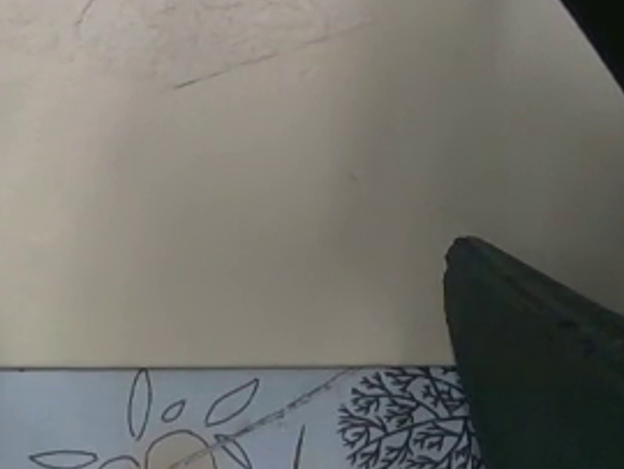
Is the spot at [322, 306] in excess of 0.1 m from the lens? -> Yes.
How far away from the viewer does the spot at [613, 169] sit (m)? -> Approx. 0.170 m.
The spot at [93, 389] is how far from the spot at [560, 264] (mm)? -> Approx. 81 mm.
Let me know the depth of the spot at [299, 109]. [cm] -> Approx. 16.8 cm.
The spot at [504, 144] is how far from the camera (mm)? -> Approx. 170 mm.
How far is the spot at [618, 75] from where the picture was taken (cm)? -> Approx. 9.4 cm.
